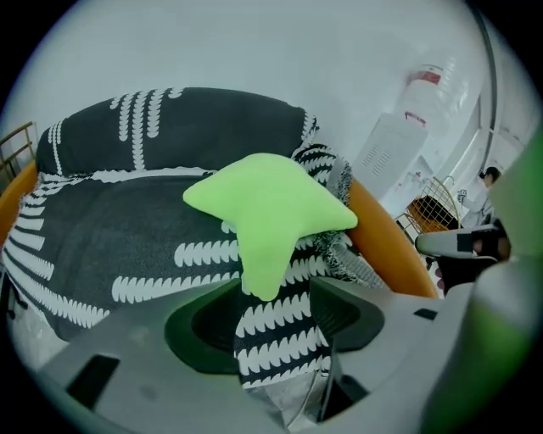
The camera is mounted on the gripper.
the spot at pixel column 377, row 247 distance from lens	19 centimeters
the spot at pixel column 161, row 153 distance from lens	31 centimeters
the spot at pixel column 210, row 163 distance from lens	38 centimeters
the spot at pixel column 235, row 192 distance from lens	21 centimeters
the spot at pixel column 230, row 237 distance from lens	24 centimeters
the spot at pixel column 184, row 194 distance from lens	22 centimeters
